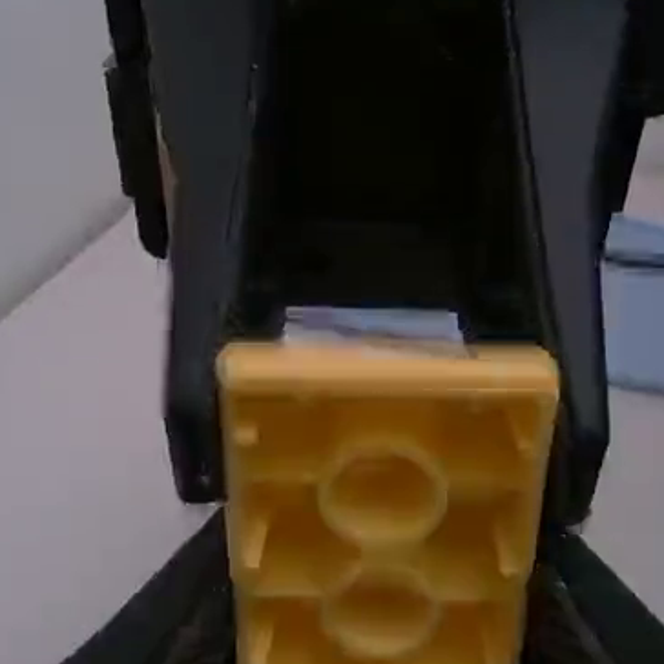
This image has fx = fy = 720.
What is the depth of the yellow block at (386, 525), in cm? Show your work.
Physical size ~ 3.1 cm
Edge pixels: (227, 525), (539, 525)
Size in the image = 539 - 227 = 312 px
Distance from the camera = focal length * physical size / size in the image = 720 * 3.1 / 312 = 7.2 cm
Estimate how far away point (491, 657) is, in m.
0.074
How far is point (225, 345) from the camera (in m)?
0.071
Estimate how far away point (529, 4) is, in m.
0.110
